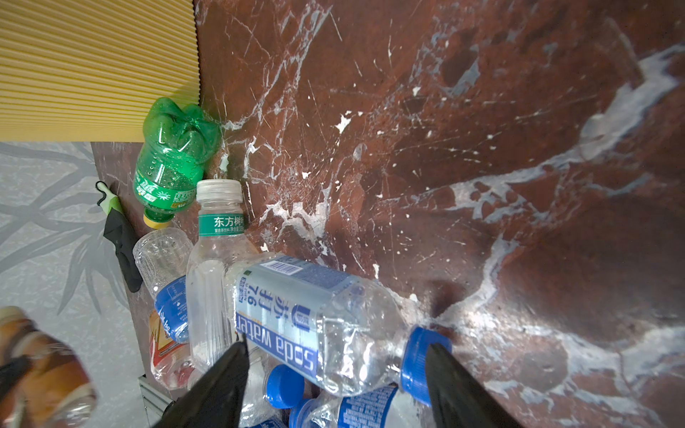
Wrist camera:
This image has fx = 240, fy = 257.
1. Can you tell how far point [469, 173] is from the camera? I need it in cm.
Roughly 12.9 cm
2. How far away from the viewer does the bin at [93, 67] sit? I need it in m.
Roughly 0.199 m
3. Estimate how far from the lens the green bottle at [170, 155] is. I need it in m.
Roughly 0.230 m
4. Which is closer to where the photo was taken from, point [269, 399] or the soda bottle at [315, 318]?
The soda bottle at [315, 318]
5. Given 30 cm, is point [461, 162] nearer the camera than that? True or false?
True
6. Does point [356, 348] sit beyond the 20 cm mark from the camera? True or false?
False
